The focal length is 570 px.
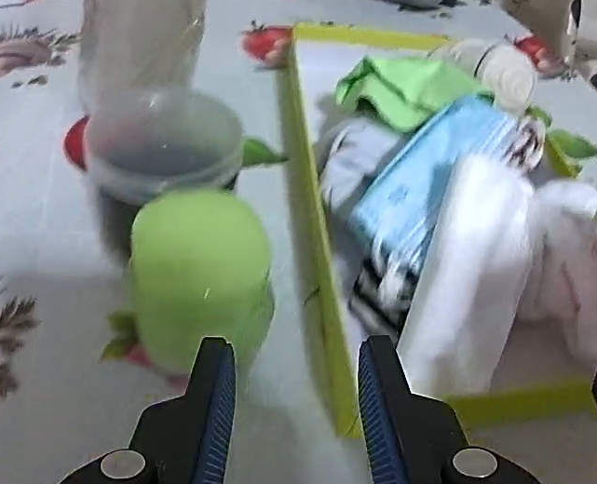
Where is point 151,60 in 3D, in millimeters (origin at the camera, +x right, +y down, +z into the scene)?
(-77, -95, 284)

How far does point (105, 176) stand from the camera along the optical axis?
221mm

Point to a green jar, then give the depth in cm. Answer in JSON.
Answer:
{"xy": [200, 274], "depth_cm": 19.0}

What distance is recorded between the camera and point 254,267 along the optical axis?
0.196m

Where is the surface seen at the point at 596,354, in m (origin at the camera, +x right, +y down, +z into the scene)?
(0.114, 0.045, 0.197)

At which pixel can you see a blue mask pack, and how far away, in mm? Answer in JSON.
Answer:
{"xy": [410, 181], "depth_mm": 232}

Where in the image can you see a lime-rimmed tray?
[314, 227]

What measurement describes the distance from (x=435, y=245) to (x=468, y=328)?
0.035 m

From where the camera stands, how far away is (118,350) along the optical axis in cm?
23.2

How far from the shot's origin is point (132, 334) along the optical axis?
238 mm

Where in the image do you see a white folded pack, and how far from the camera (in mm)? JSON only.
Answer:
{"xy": [466, 274], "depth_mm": 214}

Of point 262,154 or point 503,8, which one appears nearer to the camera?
point 262,154

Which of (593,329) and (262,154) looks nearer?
(593,329)

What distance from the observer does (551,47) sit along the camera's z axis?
0.635 metres

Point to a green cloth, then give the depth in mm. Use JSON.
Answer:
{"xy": [400, 85], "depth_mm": 294}

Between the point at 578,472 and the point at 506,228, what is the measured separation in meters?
0.113

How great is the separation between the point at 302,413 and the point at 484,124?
14.3 cm

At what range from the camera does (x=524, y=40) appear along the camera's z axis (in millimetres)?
500

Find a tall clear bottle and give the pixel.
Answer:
(144, 13)

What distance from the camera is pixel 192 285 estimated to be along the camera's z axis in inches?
7.35

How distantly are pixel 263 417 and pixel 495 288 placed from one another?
106 millimetres

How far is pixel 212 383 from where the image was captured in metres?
0.103

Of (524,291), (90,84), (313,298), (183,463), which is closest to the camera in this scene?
(183,463)
